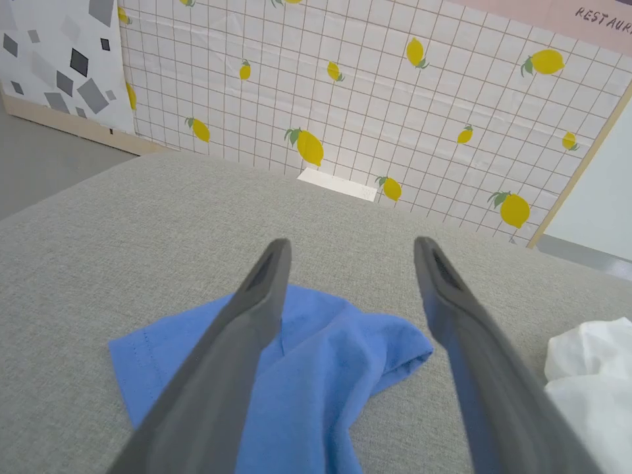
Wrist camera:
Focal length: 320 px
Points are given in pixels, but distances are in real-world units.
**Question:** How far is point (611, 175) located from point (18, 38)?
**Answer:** 186.6 cm.

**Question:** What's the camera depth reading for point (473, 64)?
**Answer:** 70.0 cm.

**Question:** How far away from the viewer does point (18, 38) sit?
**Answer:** 99.6 cm.

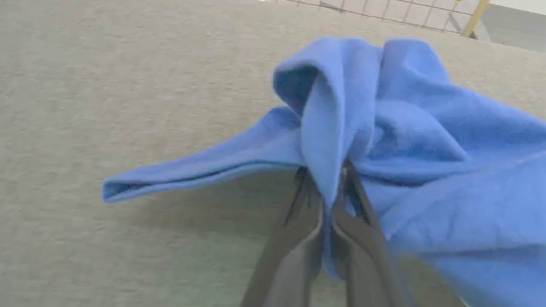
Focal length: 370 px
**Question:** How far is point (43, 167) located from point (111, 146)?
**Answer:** 3.2 cm.

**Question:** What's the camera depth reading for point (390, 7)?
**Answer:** 80.3 cm.

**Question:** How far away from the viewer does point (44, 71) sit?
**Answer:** 23.8 cm.

